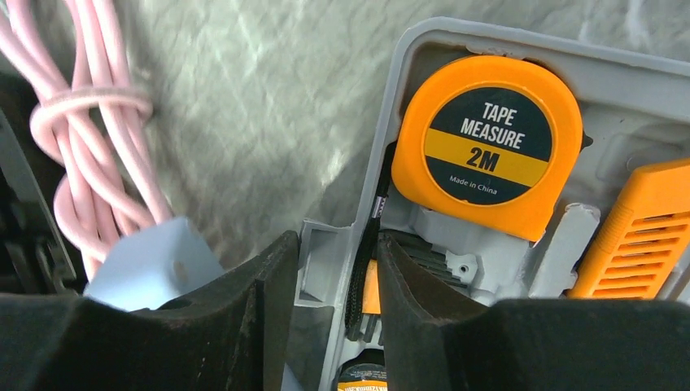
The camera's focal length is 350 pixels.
What distance separates the spot at (x=363, y=353) from the camera (millimetres)? -> 177 millimetres
The spot at (x=620, y=128) and the spot at (x=536, y=41): distance (millimetres)? -> 46 millimetres
Is the spot at (x=3, y=105) less than 310 millimetres away from where the picture was taken? Return a boolean. -> true
depth of the spot at (x=468, y=41)
(Unit: millimetres) -> 124 millimetres
How much distance separates the camera from the spot at (x=620, y=128) (millimetres)? -> 128 millimetres
